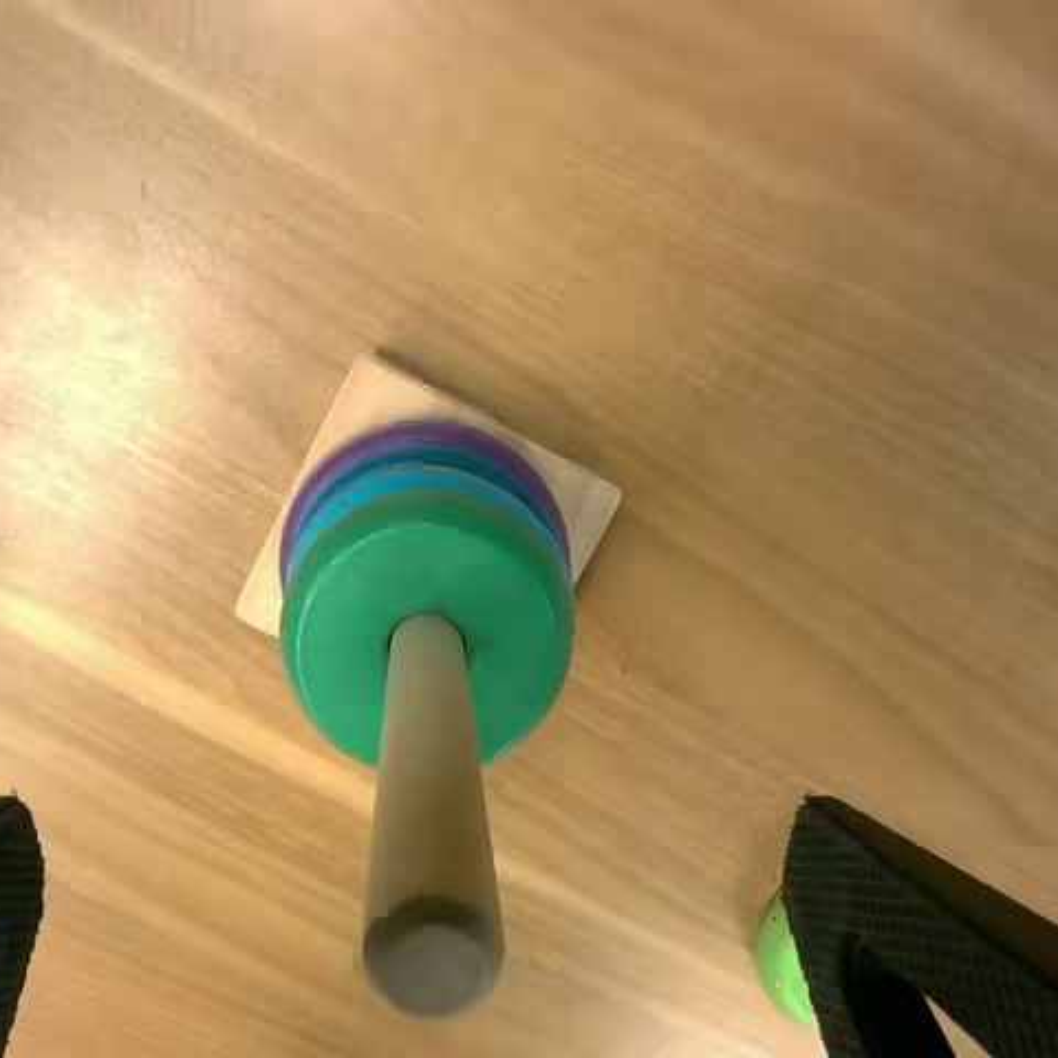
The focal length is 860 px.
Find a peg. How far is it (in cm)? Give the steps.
Position in the image: (435, 814)
Opposite edges: (373, 816), (486, 816)
Span in the image = 486 - 373 = 113 px
Actual span ≈ 1.3 cm
Depth = focal length * actual span / span in the image = 860 * 1.3 / 113 = 9.9 cm
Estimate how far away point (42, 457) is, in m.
0.257
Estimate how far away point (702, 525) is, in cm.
25.9
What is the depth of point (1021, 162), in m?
0.234
